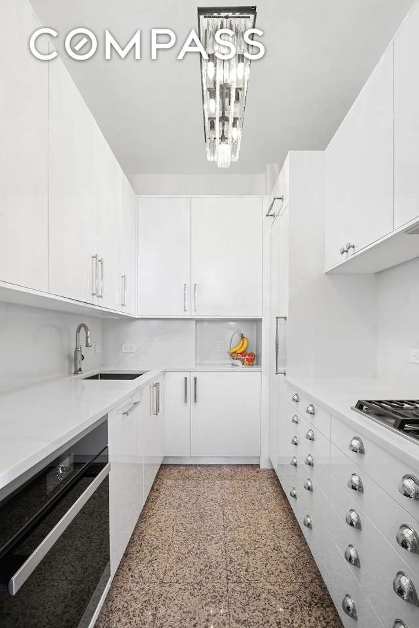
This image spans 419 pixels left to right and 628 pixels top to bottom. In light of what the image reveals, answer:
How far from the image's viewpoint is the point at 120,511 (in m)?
1.64

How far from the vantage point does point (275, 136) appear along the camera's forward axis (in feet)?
9.64

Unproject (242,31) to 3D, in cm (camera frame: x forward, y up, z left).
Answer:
(156, 119, -14)

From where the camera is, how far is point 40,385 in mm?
1973

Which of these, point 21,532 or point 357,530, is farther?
point 357,530

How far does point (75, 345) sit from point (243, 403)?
143 cm

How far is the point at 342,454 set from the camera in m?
1.35

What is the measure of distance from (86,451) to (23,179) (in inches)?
36.4

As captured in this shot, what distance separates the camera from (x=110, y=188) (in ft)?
7.70

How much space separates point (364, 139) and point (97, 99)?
70.6 inches

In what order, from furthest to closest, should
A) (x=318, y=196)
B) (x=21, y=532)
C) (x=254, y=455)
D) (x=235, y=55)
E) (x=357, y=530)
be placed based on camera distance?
(x=254, y=455) → (x=318, y=196) → (x=235, y=55) → (x=357, y=530) → (x=21, y=532)

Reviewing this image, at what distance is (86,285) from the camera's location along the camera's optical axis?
1861 millimetres

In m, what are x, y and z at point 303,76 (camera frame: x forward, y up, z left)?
(2.24, 1.44, -0.57)

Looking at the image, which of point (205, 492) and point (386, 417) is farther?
point (205, 492)

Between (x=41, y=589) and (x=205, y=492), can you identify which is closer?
(x=41, y=589)

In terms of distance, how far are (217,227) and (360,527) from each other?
2.57 m

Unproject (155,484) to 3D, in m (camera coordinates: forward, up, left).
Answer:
(2.73, -1.26, 0.40)

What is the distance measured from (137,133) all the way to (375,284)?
2.11 meters

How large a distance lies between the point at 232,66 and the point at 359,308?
1561 mm

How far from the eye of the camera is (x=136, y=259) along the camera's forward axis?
3.24 metres

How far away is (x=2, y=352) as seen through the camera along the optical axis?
5.68 feet

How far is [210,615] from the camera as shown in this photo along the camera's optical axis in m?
1.48

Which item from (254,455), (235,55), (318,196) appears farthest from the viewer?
(254,455)
